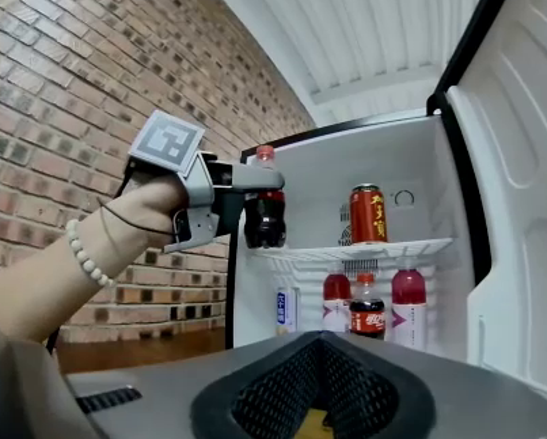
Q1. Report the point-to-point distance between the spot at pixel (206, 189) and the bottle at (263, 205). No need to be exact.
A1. The distance of the spot at pixel (206, 189) from the bottle at (263, 205) is about 9 cm.

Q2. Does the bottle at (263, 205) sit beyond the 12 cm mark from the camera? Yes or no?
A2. Yes

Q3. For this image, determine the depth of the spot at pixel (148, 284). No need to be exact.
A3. Looking through the camera, the spot at pixel (148, 284) is about 63 cm away.

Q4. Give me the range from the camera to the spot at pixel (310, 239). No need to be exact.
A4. The range from the camera to the spot at pixel (310, 239) is 53 cm.

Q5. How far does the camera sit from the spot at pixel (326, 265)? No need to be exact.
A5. Relative to the camera, the spot at pixel (326, 265) sits at a depth of 47 cm.

